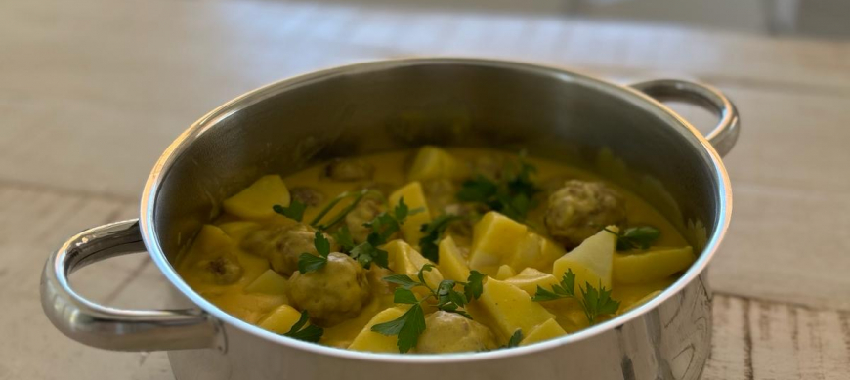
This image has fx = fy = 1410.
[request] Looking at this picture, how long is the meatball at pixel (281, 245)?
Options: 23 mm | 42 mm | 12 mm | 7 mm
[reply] 42 mm
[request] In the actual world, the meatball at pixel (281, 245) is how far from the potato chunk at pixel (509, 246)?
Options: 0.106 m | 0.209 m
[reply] 0.106 m
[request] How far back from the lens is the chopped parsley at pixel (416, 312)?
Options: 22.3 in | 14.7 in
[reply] 22.3 in
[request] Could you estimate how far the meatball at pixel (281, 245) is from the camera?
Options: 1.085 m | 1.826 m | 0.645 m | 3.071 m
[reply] 0.645 m
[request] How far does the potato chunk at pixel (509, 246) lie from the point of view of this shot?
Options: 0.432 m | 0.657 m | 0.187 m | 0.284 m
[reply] 0.657 m
